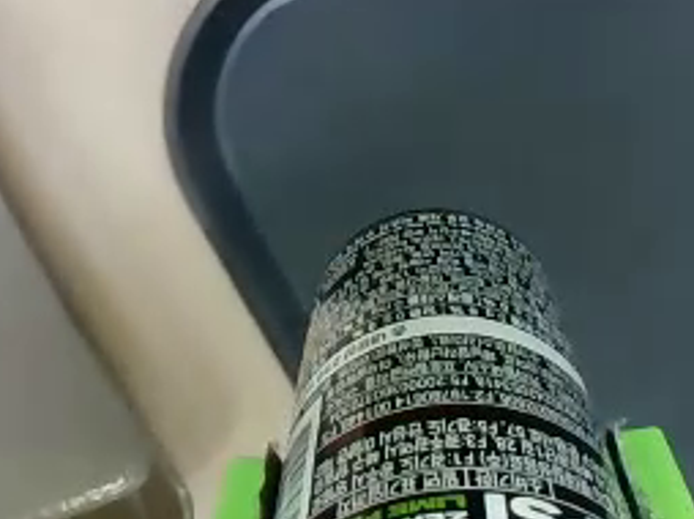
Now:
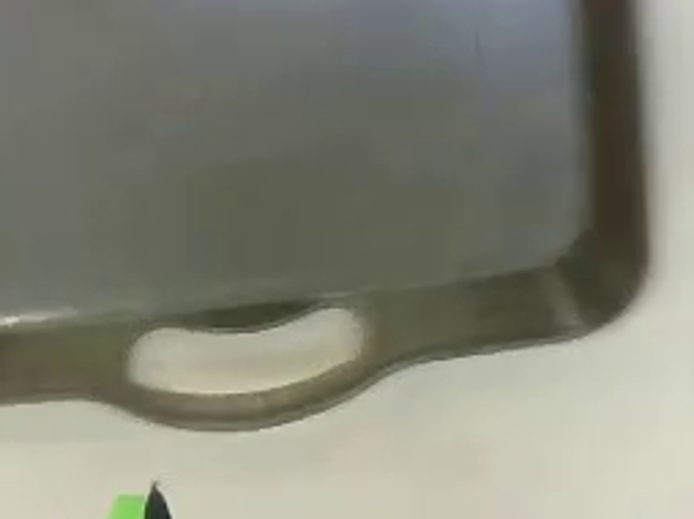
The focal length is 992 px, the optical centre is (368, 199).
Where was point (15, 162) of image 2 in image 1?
out of view
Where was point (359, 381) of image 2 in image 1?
out of view
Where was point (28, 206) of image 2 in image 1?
out of view
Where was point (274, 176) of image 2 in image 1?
out of view
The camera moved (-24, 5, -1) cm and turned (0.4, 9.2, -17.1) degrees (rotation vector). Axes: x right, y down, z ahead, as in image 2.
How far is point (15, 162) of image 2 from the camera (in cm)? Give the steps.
Match in image 1: out of view, so can't triangulate
Estimated depth ≈ 34.1 cm
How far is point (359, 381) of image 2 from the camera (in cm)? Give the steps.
Match in image 1: out of view, so can't triangulate
Estimated depth ≈ 33.7 cm
